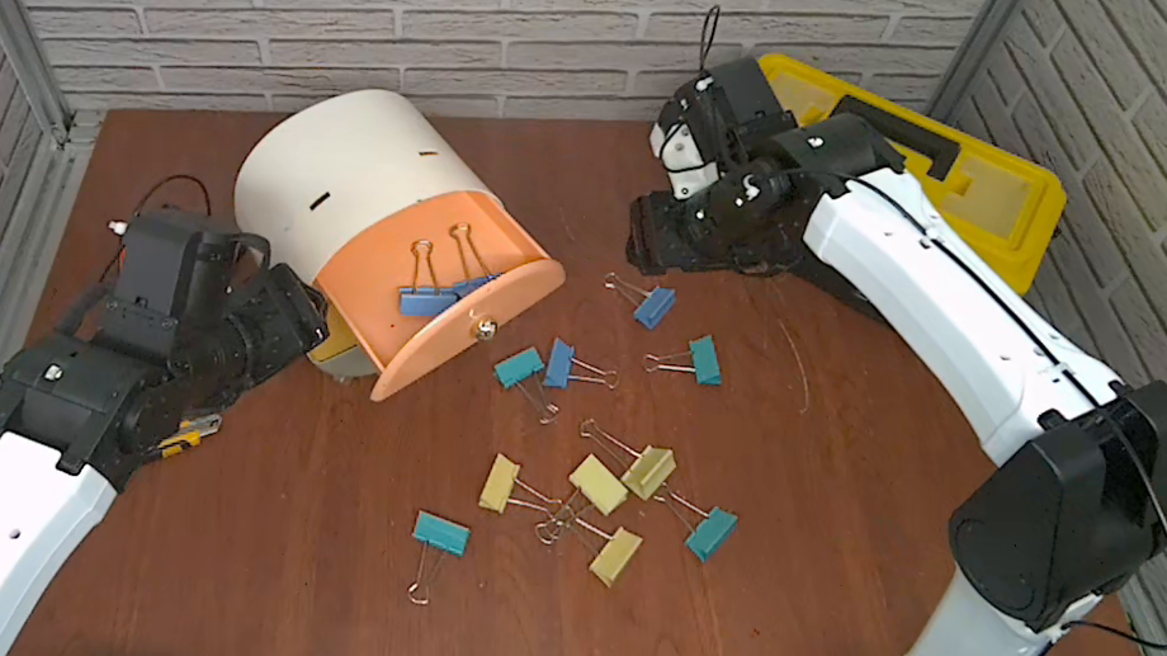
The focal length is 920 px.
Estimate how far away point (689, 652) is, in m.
0.822
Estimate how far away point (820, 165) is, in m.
0.581
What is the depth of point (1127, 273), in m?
0.916
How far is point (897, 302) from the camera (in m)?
0.544
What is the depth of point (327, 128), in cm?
90.0
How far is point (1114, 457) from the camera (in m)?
0.506
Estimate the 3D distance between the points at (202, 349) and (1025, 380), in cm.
46.9
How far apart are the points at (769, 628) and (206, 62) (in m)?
0.914
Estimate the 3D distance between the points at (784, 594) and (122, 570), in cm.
62.0
